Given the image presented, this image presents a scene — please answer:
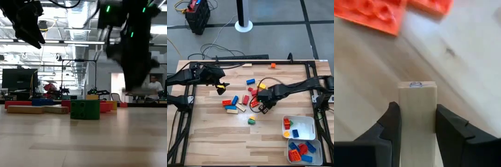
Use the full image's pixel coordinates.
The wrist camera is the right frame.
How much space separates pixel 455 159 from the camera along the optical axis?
0.073 m

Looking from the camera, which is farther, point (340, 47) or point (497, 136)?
point (497, 136)

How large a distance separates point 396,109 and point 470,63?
0.106m

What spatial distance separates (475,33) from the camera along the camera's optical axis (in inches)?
6.25

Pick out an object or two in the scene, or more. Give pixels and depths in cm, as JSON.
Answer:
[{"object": "plain tan wooden block", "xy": [417, 111], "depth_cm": 9.5}]

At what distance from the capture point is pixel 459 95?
0.567 feet

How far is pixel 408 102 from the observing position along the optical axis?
94 mm

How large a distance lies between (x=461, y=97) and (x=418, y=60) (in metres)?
0.064

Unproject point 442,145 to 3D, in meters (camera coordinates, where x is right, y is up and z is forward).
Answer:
(0.014, -0.036, 0.089)

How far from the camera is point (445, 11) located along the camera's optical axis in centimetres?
13.3

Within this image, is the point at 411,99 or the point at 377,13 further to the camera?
the point at 377,13

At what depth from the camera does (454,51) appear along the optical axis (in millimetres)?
162

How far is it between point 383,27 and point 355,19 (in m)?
0.026

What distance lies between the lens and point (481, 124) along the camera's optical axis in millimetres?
182

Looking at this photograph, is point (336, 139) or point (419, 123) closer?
point (419, 123)

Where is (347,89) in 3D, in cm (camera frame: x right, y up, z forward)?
(-8.0, -0.7, 16.6)

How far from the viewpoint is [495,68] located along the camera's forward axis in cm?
16.8

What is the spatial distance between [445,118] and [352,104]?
12.6 cm
